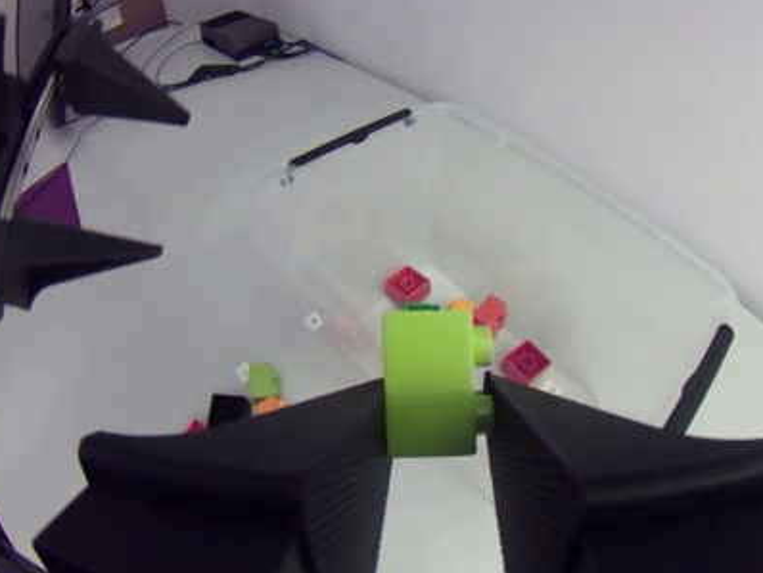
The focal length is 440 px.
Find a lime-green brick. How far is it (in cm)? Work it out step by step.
Position in the image: (422, 355)
Opposite edges: (384, 381), (476, 378)
Size in pixels = √((476 - 384)² + (381 - 378)²) = 92 px
Physical size ≈ 2.0 cm
Depth = focal length × physical size / size in pixels = 440 × 2.0 / 92 = 9.6 cm
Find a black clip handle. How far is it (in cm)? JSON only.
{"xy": [696, 380], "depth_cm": 19.2}
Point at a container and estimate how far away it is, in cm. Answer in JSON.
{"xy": [620, 236], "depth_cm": 28.3}
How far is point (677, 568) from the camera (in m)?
0.03
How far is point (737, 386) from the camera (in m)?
0.39
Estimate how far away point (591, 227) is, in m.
0.30
